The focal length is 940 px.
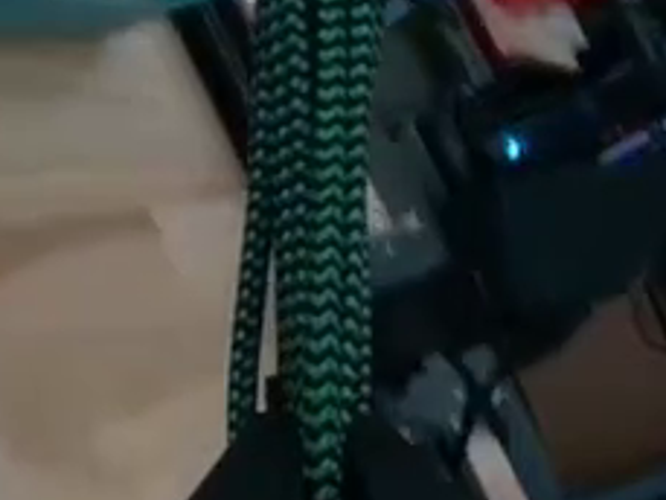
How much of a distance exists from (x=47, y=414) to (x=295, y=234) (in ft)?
0.940

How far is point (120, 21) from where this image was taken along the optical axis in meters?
0.474

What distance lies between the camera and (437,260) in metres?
0.553

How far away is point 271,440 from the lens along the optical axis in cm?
9.5

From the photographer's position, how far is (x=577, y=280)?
50.3cm

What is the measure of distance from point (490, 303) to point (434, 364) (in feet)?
0.218

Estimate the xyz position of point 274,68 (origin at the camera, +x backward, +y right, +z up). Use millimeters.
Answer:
(-96, -6, 18)

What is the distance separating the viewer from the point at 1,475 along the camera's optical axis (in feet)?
1.050

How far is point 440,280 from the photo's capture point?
1.807 ft

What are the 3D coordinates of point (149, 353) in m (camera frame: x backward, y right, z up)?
(-0.424, -0.084, -0.047)

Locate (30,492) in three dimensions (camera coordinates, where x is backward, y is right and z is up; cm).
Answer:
(-32.8, -11.0, -8.8)

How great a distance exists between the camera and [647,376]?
2.109 m

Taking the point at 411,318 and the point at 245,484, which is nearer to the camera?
the point at 245,484

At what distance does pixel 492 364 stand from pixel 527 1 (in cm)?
166.8

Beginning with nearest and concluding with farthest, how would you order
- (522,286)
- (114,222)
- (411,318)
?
(114,222) → (522,286) → (411,318)

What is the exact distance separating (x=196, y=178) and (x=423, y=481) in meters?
0.460

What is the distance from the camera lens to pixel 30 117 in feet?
1.408

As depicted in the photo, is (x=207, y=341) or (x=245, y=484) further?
(x=207, y=341)

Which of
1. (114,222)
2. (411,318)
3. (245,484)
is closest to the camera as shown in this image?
(245,484)

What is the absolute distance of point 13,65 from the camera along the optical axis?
43.5cm

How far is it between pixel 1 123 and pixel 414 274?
25.3 cm

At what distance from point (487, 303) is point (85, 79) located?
24.5 cm
